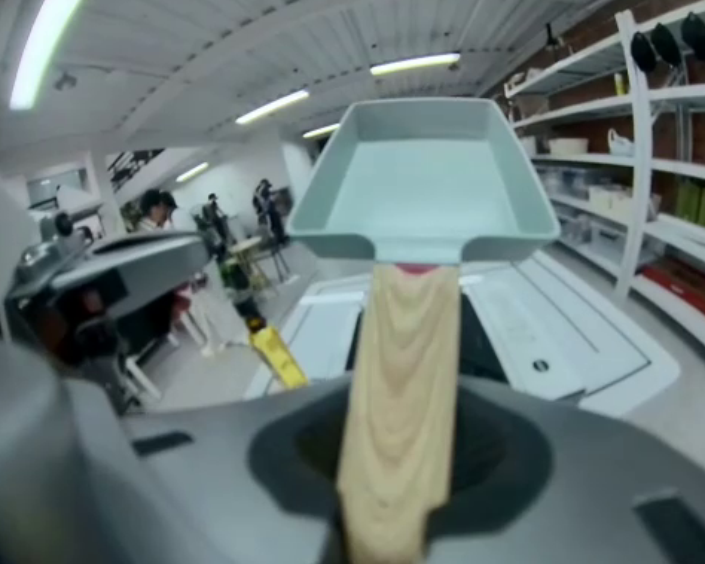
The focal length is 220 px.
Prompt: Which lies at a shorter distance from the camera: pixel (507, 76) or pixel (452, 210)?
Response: That's pixel (452, 210).

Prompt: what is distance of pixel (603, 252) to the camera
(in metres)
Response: The depth is 1.09 m.

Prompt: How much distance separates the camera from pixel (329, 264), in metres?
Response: 3.42 m from the camera.

